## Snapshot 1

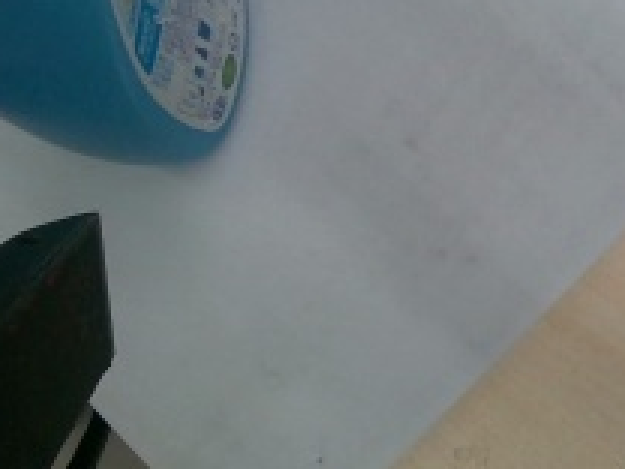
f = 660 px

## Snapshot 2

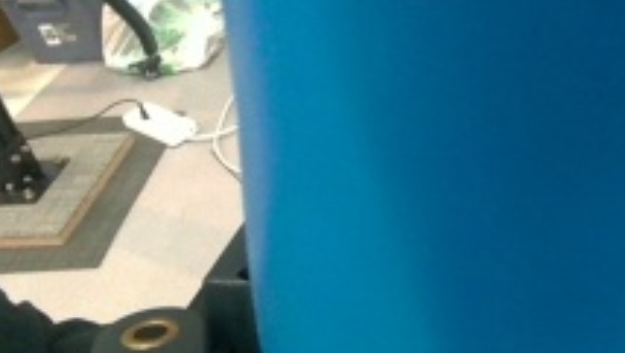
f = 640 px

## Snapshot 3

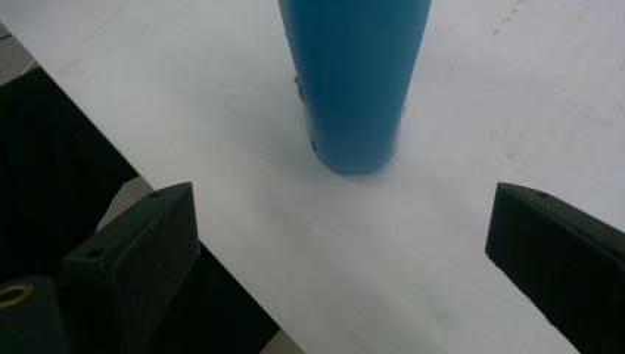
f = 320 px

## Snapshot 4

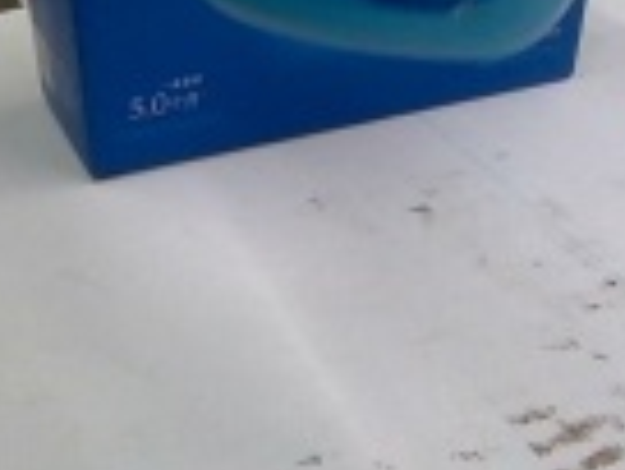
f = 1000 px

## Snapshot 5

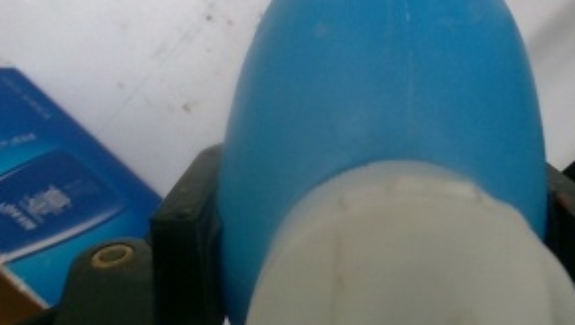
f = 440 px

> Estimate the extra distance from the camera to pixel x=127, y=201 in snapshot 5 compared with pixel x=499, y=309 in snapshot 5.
306 mm
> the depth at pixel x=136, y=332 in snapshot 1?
227 mm
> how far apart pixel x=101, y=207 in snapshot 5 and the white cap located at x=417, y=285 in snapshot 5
313 mm
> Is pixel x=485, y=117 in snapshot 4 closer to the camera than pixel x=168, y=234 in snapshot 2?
Yes
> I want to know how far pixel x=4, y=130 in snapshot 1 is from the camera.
235 mm
